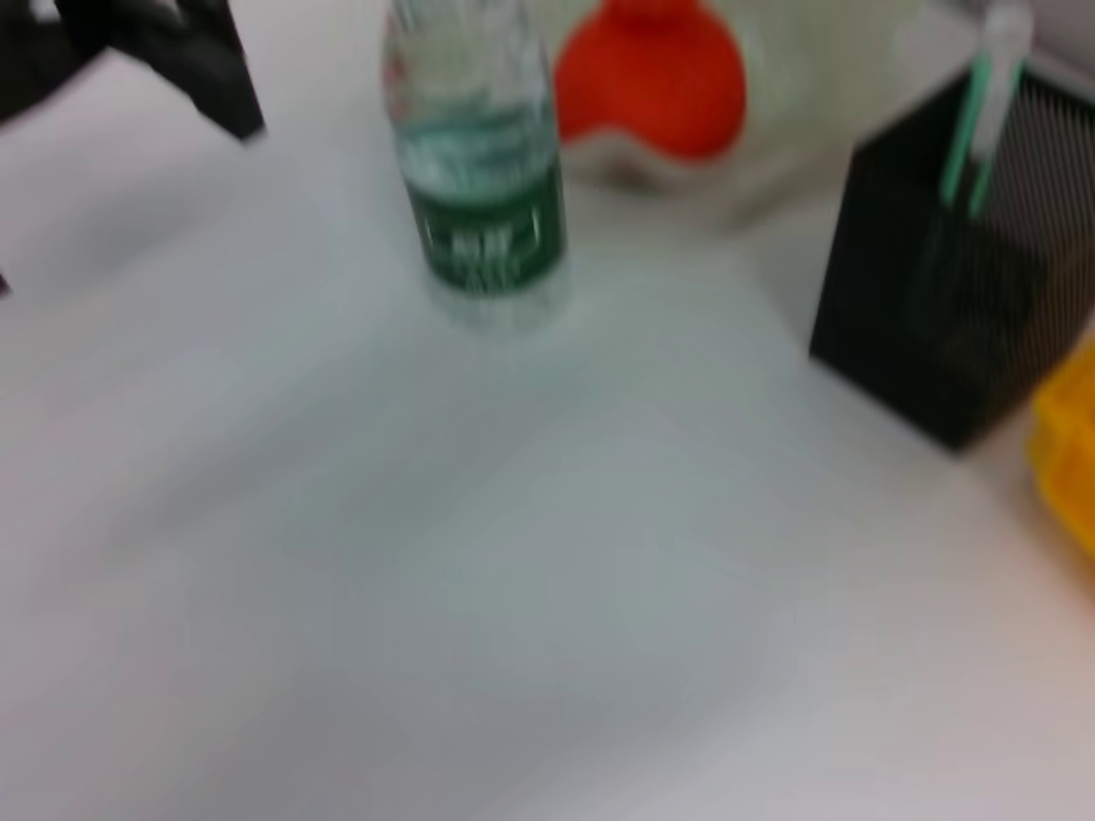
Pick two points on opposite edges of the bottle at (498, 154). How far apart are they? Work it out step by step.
Actual span ≈ 5.7 cm
Opposite edges: (399, 163), (558, 149)
Apparent span = √((558 - 399)² + (163 - 149)²) = 160 px
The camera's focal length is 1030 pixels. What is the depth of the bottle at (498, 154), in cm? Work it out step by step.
Distance from the camera = focal length × actual span / apparent span = 1030 × 5.7 / 160 = 36.7 cm
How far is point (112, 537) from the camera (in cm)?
39.3
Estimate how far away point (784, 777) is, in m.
0.325
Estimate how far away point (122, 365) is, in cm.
44.1
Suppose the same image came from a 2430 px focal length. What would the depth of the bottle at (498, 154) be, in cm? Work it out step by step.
Distance from the camera = focal length × actual span / apparent span = 2430 × 5.7 / 160 = 86.6 cm
